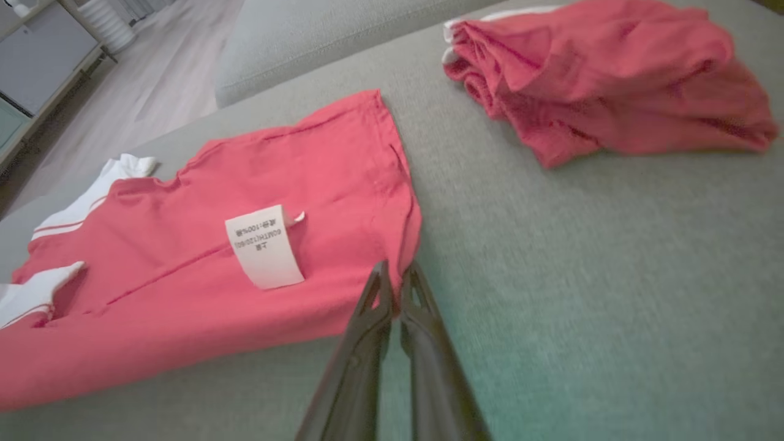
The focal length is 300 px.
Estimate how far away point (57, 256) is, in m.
0.263
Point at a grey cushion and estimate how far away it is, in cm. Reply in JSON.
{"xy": [603, 261], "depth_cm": 14.7}
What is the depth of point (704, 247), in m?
0.138
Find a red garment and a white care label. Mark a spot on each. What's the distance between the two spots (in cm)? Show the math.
Red garment: at (164, 308), depth ≈ 15.8 cm
White care label: at (257, 228), depth ≈ 12.1 cm
Difference in the image plane ≈ 7.9 cm
Depth difference = 15.8 - 12.1 = 3.7 cm
Distance = √(difference in the image plane² + depth difference²) = √(7.9² + 3.7²) = 8.7 cm
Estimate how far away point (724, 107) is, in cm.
13.6
